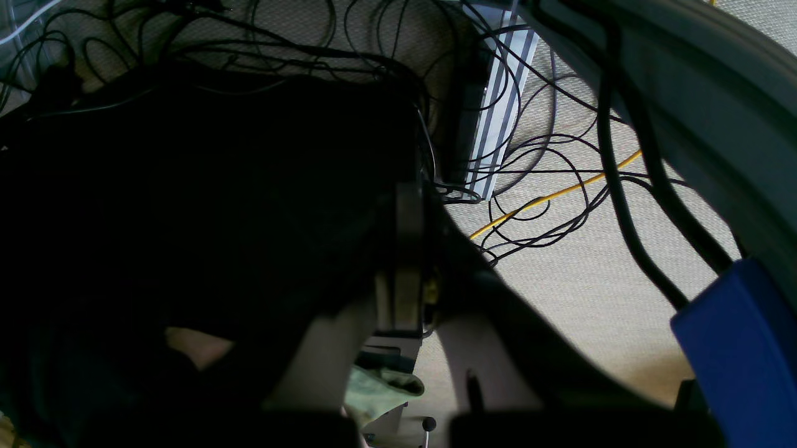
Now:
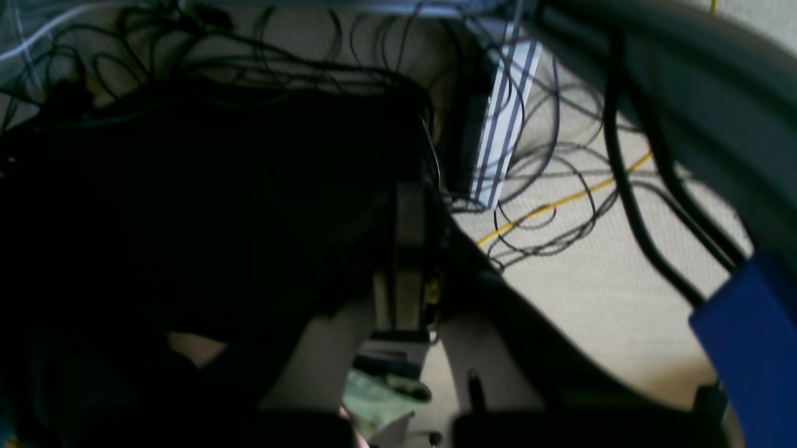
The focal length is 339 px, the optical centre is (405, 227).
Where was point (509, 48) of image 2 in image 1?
[506, 35]
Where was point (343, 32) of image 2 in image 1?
[337, 15]
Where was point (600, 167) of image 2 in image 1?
[594, 159]
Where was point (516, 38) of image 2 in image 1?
[514, 24]
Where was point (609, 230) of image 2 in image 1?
[602, 221]
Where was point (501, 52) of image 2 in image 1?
[498, 39]
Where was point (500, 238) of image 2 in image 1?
[495, 229]
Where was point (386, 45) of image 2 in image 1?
[381, 30]
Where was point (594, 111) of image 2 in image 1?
[590, 102]
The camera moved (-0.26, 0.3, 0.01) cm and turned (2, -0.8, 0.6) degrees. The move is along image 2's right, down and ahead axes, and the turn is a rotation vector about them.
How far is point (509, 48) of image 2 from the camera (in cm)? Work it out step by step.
In image 1: (506, 35)
Lens distortion: small
Without the rotation = (506, 35) rotated by (-2, 0.8, -0.6) degrees = (507, 49)
Parallax in x = 507 - 509 = -2 px, too small to triangulate
Depth by eye ≈ 49.9 cm
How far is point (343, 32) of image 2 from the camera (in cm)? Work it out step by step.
In image 1: (337, 15)
Lens distortion: small
Without the rotation = (337, 15) rotated by (-2, 0.8, -0.6) degrees = (341, 32)
Parallax in x = 341 - 343 = -2 px, too small to triangulate
Depth by eye ≈ 53.3 cm
